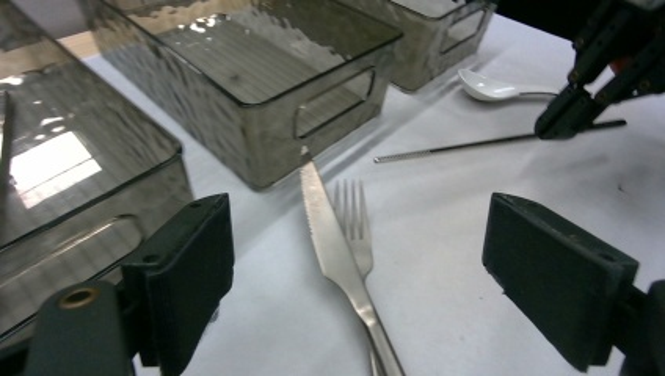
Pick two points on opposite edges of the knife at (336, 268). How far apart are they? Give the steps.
Physical span ≈ 2.0 cm
Endpoints: (323, 274), (353, 261)
Apparent span = sqrt((353 - 323)^2 + (274 - 261)^2) = 33 px
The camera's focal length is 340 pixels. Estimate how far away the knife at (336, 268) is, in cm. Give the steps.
Depth = focal length * physical span / apparent span = 340 * 2.0 / 33 = 20.6 cm
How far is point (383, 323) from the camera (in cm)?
19.3
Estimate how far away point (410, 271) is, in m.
0.215
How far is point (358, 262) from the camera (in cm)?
21.5
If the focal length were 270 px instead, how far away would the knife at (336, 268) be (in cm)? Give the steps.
Depth = focal length * physical span / apparent span = 270 * 2.0 / 33 = 16.4 cm
